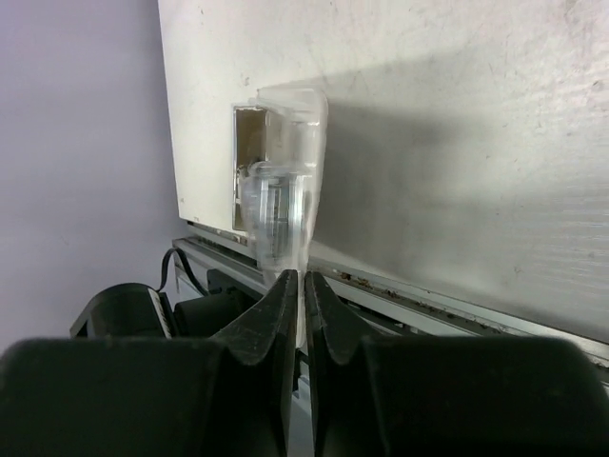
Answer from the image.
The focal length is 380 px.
Q: Depth to point (149,131), please. [inches] Round it.
A: approx. 23 inches
Q: Distance of point (51,138) from camera < 26 inches? Return a boolean.
A: true
Q: depth from camera for point (527,215)
[inches] Round it.
A: approx. 5 inches
Q: How far from the camera would you say point (355,220) is? [inches] Round it.
A: approx. 9 inches
Q: What's the distance between point (467,126) and point (51,138)? [inches] Round it.
A: approx. 22 inches
Q: How far does point (505,96) lie from the point of view of this shot? [inches] Round it.
A: approx. 5 inches
Q: checking depth order, point (467,126) or point (112,23) nearer the camera?
A: point (467,126)
